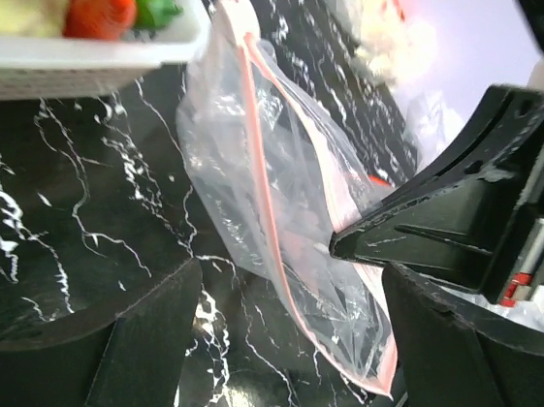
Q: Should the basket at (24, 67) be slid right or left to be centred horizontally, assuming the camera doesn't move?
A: right
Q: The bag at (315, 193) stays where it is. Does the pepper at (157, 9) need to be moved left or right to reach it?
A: right
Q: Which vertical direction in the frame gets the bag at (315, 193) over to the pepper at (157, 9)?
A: up
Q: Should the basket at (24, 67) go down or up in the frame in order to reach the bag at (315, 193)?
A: down
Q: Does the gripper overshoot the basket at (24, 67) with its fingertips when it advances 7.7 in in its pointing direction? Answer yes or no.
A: yes
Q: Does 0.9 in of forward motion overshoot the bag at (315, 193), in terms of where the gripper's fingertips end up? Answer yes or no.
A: no
